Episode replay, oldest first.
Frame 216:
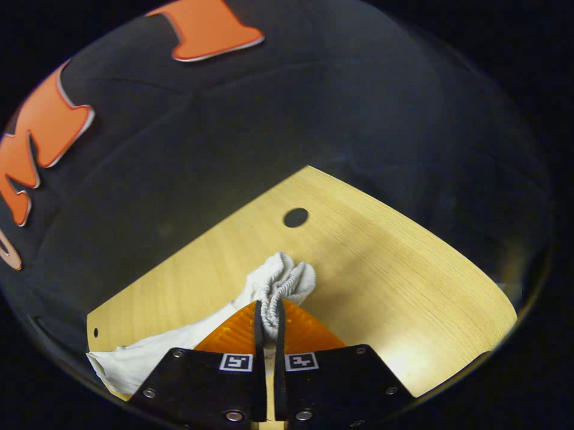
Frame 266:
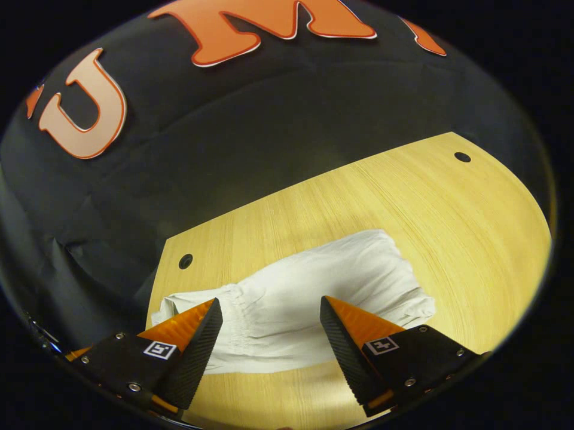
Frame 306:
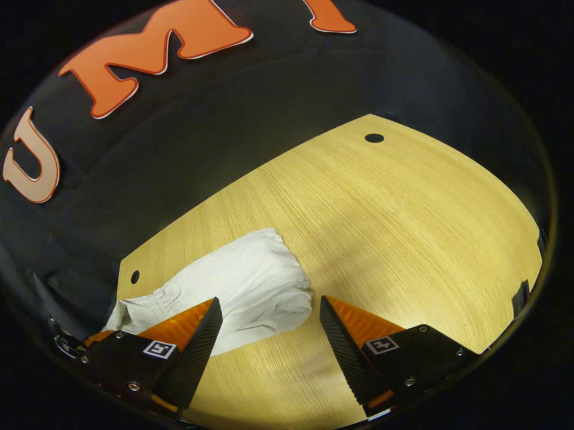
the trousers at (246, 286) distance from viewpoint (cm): 28.9
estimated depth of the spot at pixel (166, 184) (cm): 43.6
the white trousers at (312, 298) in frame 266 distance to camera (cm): 27.3
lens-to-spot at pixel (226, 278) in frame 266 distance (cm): 40.9
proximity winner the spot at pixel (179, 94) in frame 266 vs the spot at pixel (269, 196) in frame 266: spot at pixel (179, 94) in frame 266
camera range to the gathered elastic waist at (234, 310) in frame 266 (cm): 29.2
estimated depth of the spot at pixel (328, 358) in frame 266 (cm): 19.9
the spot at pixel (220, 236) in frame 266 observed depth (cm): 52.4
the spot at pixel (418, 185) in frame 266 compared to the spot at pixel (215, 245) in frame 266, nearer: spot at pixel (418, 185) in frame 266
